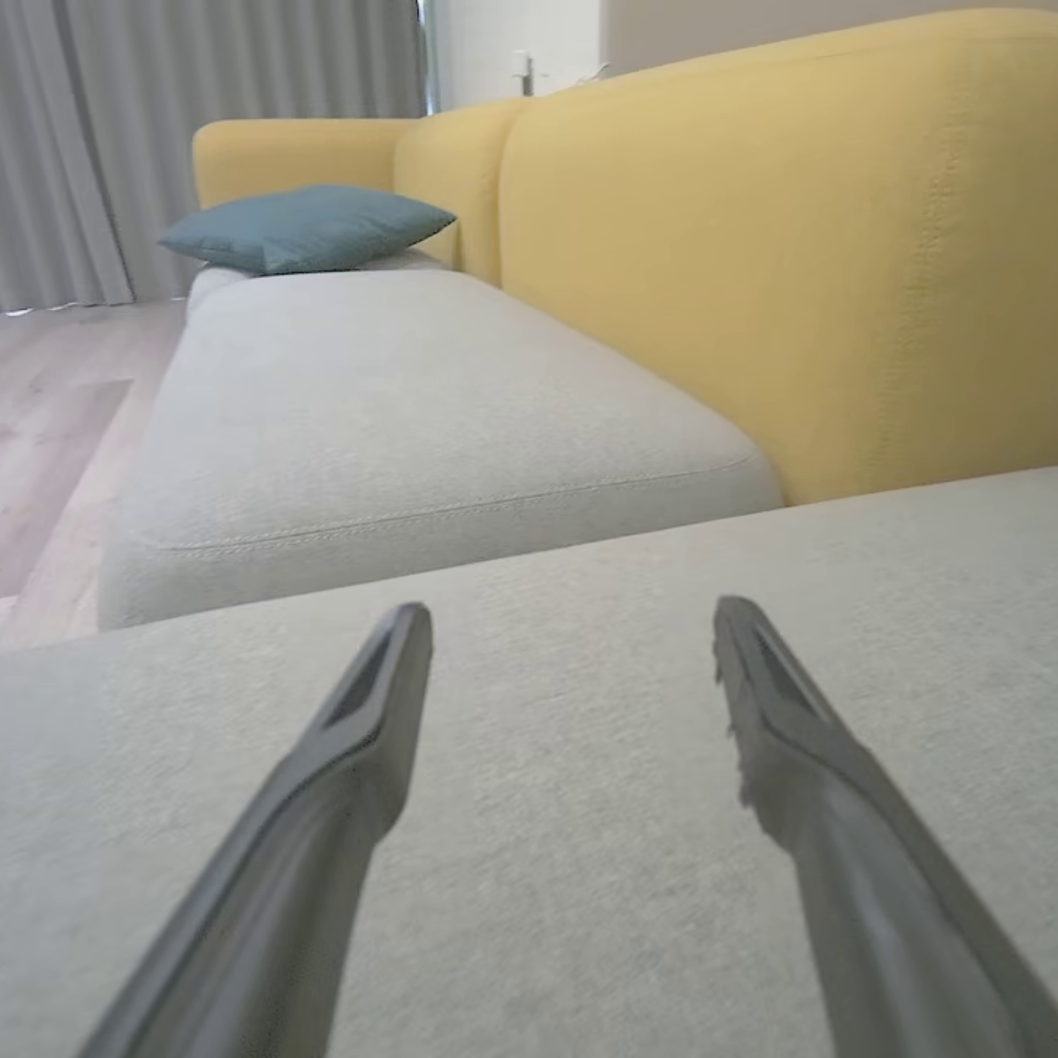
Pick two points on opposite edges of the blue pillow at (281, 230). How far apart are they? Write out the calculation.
Real size ~ 65.2 cm
Opposite edges: (162, 239), (455, 219)
Size in the image = sqrt((455 - 162)**2 + (239 - 219)**2) = 294 px
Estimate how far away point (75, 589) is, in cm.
105.9
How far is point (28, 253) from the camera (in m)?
2.91
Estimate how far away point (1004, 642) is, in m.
0.30
